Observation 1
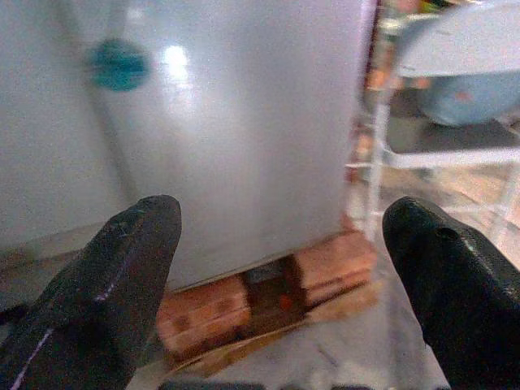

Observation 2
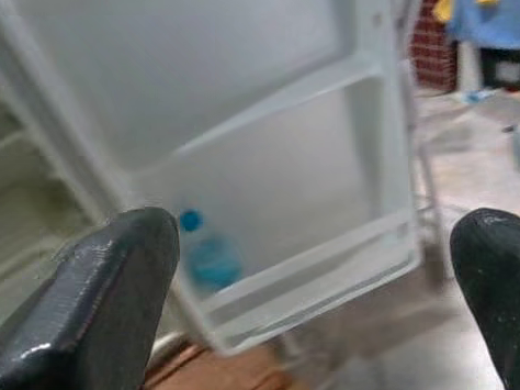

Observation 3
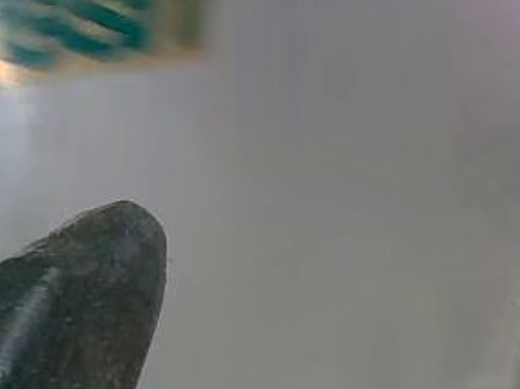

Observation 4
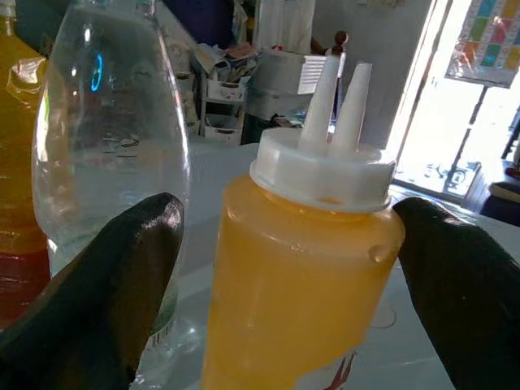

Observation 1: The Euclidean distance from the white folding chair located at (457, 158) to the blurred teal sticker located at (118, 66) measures 800 mm.
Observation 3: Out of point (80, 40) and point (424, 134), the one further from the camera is point (424, 134).
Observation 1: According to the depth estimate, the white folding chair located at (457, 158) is 842 mm from the camera.
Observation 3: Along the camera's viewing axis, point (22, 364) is 66 mm out.
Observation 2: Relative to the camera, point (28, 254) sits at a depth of 733 mm.
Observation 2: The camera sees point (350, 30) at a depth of 567 mm.
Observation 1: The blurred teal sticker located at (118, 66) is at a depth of 448 mm.
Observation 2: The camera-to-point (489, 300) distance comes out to 83 mm.
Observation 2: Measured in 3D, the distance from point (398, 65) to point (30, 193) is 670 mm.
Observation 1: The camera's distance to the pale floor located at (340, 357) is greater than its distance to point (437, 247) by 756 mm.
